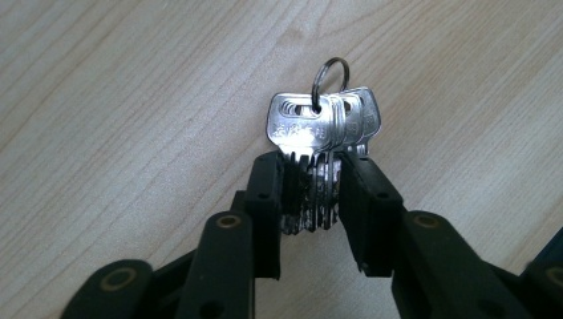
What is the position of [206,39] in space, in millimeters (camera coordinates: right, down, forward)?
(-29, -46, 109)

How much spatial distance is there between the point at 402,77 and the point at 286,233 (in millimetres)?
76

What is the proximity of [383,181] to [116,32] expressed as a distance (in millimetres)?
108

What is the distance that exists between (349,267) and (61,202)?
0.369ft

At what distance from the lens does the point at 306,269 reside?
11.3 centimetres

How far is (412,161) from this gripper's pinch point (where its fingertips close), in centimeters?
4.3

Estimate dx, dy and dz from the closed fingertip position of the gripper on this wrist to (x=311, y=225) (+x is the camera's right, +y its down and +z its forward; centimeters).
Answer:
(0.0, 1.4, -2.0)

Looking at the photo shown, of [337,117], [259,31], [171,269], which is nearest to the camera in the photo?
[171,269]

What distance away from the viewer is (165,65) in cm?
10.8

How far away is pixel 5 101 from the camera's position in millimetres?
104

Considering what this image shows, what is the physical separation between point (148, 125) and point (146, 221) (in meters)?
0.036

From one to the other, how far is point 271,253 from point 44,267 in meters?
0.093

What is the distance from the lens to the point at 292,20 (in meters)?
0.111

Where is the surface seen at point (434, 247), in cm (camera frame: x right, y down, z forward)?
(3.3, 1.9, 6.1)

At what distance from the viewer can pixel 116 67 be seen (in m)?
0.107

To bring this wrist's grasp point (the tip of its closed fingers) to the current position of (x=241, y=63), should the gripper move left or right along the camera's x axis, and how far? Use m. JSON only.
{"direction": "left", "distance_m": 0.025}

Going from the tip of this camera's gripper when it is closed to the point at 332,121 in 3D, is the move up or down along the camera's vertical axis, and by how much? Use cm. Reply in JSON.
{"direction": "up", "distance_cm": 1.9}

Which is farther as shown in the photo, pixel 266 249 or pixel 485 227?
pixel 485 227

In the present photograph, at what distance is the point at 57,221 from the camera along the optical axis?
107mm

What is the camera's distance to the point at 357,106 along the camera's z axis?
9.0 centimetres

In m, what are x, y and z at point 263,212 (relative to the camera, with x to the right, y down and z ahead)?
(-0.005, 0.013, 0.072)

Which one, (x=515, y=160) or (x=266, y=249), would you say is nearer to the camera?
(x=266, y=249)

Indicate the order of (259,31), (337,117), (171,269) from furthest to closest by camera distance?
(259,31)
(337,117)
(171,269)

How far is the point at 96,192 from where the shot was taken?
10.7 cm

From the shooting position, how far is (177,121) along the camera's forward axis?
109 mm

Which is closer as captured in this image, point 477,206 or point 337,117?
point 337,117

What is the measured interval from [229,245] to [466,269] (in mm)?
48
